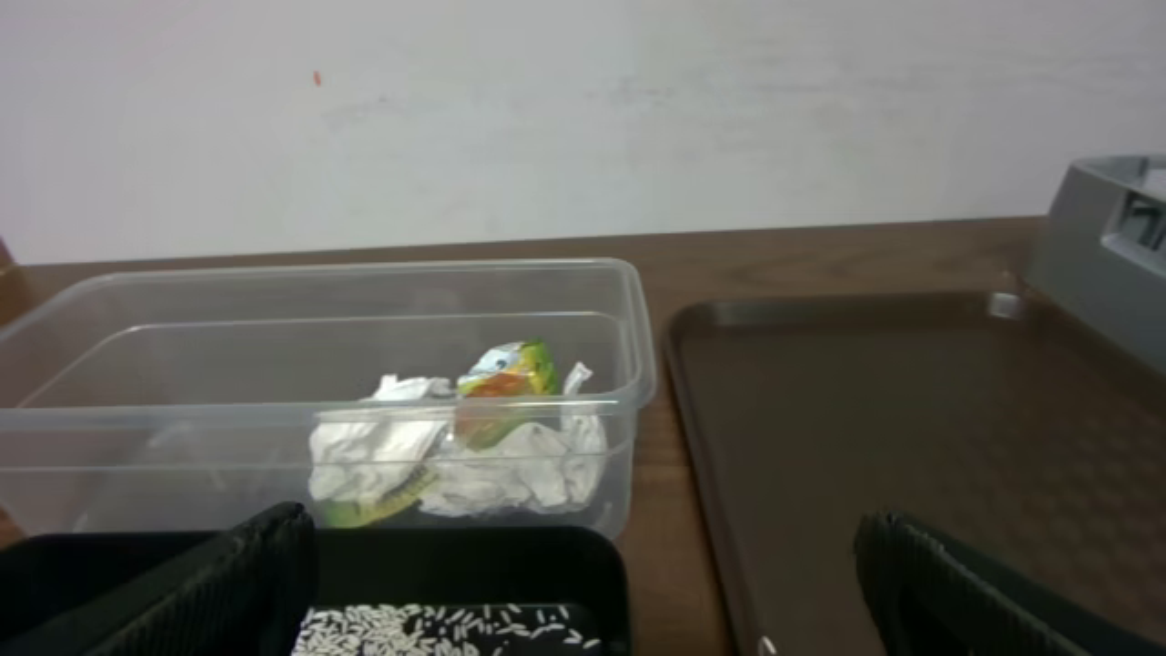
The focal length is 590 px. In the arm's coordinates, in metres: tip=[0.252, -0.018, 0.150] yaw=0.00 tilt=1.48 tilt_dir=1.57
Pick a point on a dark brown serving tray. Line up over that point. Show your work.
Dark brown serving tray: at (944, 407)
Going straight down, the gripper lands: below the image
Gap right in the image ≈ 0.219 m
Gap up in the image ≈ 0.225 m
Image right, in the arm's axes = (cos(yaw), sin(yaw)) = (cos(0.00), sin(0.00)) = (1.000, 0.000)
Image up, in the arm's axes = (-sin(yaw), cos(yaw)) = (0.000, 1.000)
Move = gap right · image right + gap up · image up = 0.219 · (1.000, 0.000) + 0.225 · (0.000, 1.000) = (0.219, 0.225) m
Target = tip + move = (0.252, -0.018) + (0.219, 0.225) = (0.471, 0.207) m
Distance to move = √(0.219² + 0.225²) = 0.314 m
Lined up to begin with (within 0.02 m)? 0.314 ≥ 0.02, so no
